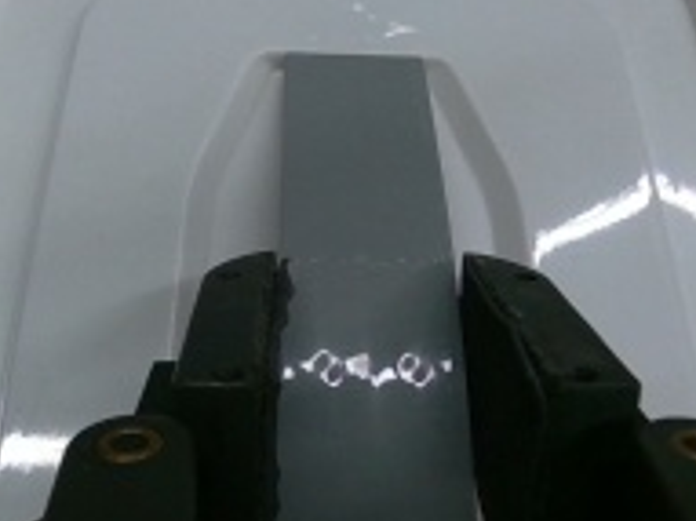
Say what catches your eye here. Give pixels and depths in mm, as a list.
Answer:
- grey strip (366, 395): 96 mm

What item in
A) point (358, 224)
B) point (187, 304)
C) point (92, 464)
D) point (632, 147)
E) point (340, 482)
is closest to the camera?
point (92, 464)

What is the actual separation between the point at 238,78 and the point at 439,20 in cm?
4.4

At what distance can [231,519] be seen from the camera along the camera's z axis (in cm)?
7.6

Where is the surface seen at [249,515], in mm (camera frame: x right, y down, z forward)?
(-10, 25, 77)

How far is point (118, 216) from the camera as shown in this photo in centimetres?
13.9

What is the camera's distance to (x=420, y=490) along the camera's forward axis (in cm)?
9.2

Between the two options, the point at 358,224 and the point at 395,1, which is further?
the point at 395,1

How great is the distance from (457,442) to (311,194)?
0.135 feet

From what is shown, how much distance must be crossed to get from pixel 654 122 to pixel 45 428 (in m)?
0.129

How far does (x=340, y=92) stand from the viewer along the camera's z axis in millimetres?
134

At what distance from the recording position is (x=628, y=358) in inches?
5.61

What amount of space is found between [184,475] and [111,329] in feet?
0.232

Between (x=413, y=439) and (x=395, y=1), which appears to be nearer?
(x=413, y=439)

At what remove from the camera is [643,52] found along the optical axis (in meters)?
0.170

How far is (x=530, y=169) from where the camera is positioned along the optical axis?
0.154 meters

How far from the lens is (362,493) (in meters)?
0.091

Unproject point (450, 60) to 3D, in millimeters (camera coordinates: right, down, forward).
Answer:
(20, -40, 161)
